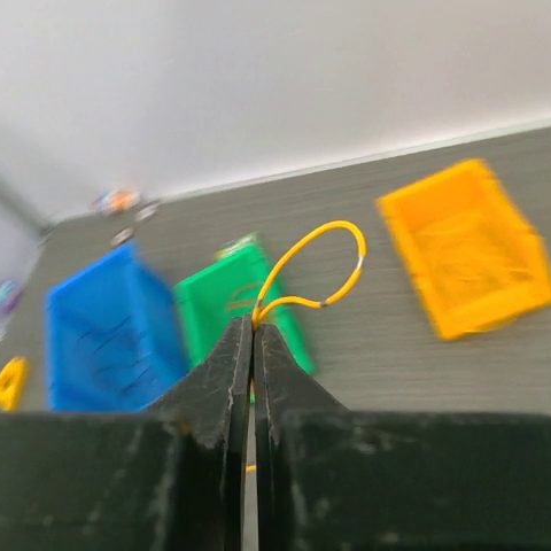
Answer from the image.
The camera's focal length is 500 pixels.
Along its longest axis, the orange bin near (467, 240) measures 0.189 m.
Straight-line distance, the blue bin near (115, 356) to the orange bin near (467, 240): 0.525 m.
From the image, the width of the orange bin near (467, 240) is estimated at 0.129 m.
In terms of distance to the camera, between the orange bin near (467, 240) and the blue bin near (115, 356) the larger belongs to the blue bin.
